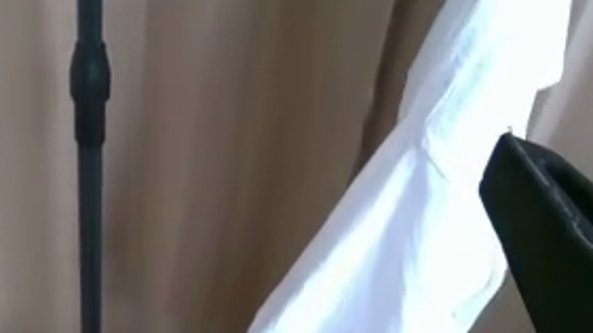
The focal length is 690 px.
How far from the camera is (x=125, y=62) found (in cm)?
75.0

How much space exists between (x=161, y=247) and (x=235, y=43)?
1.019 feet

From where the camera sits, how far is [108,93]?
21.81 inches

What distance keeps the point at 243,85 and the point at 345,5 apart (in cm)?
14.1

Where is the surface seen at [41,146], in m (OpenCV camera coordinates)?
(-0.307, -0.025, 0.798)

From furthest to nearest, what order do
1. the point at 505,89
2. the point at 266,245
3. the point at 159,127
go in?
1. the point at 266,245
2. the point at 159,127
3. the point at 505,89

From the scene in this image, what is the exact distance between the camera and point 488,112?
35.6 centimetres

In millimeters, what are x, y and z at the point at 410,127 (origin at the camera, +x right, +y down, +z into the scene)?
(58, -20, 379)

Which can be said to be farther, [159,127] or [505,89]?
[159,127]

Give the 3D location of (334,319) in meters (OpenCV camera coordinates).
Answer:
(0.023, 0.097, 0.444)

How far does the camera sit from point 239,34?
74.7 centimetres

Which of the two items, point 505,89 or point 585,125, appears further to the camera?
point 585,125

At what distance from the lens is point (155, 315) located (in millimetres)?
993

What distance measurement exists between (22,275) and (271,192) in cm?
38.1

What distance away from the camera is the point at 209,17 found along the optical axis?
70.8 centimetres

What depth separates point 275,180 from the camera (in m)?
0.894

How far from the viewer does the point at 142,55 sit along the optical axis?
751mm

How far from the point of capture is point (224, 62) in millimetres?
757

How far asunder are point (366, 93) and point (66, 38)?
1.105 feet

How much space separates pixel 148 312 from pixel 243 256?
0.167m

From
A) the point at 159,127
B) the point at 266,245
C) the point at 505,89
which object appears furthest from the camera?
the point at 266,245

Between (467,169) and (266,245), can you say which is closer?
(467,169)

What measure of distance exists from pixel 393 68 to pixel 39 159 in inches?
16.88
